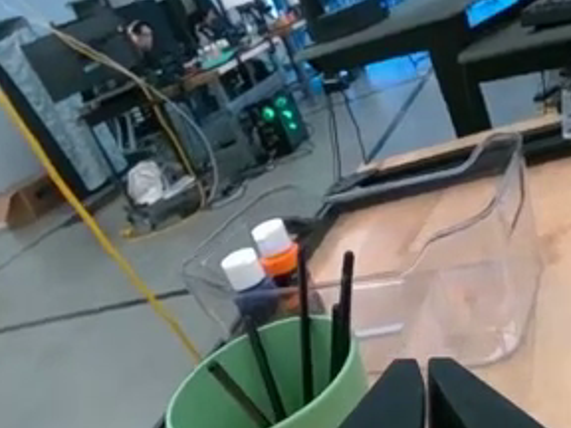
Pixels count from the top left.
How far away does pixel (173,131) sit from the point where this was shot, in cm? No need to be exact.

About 472 cm.

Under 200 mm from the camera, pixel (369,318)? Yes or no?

No

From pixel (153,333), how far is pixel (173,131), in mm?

Just about 2104 mm.

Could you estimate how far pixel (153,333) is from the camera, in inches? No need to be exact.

Around 116 in.

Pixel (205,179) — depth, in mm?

Looks like 4779 mm.

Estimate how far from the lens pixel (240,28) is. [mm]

It's roughly 5178 mm from the lens.

